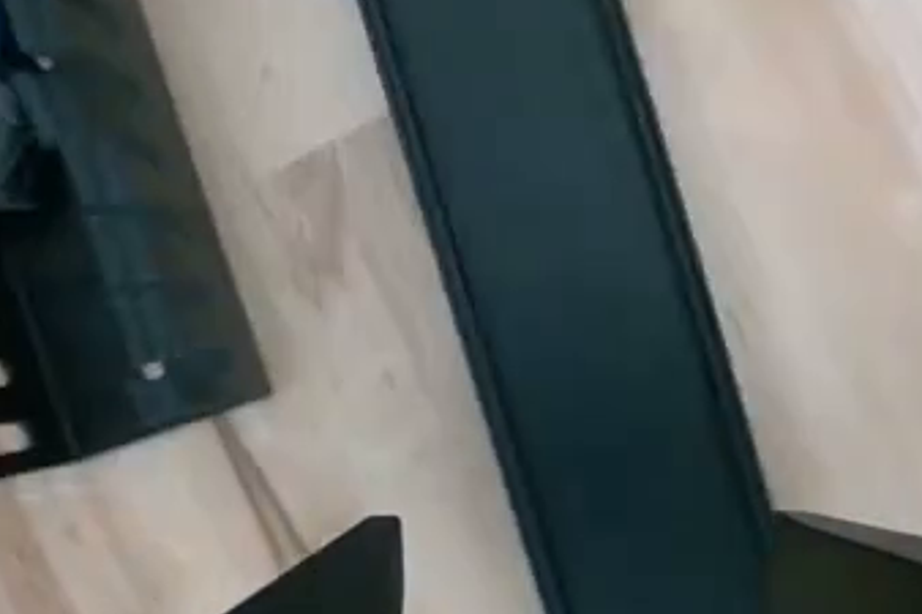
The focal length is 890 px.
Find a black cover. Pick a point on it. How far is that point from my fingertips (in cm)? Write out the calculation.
Where the fingertips would meet: at (584, 548), depth ≈ 10.9 cm
Black cover: at (555, 214), depth ≈ 18.6 cm
Forward = object depth − fingertip depth = 18.6 − 10.9 = 7.7 cm
Right of the fingertips ≈ 0.1 cm
Down from the fingertips ≈ -5.7 cm
Total distance = √(forward² + right² + down²) = √(7.7² + 0.1² + (-5.7)²) = 9.6 cm
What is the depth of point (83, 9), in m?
0.17
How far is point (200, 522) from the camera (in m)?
0.20
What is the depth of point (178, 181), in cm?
18.6
